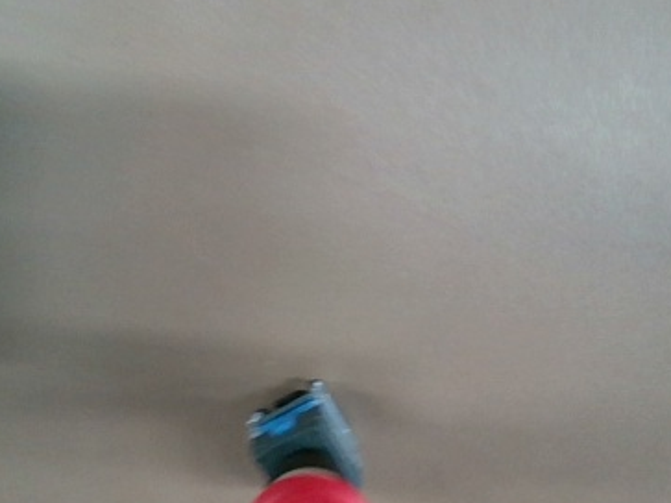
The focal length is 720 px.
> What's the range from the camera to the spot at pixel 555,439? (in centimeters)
29.0 centimeters or so.
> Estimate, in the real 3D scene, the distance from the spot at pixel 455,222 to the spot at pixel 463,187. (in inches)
I'd say 0.5 inches.
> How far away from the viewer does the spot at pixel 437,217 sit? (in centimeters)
Maybe 26.8 centimeters.
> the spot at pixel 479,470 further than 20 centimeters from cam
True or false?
true
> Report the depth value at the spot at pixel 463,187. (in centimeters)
Depth: 26.6 centimeters.
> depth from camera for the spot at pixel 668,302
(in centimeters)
Roughly 28.0 centimeters from the viewpoint.
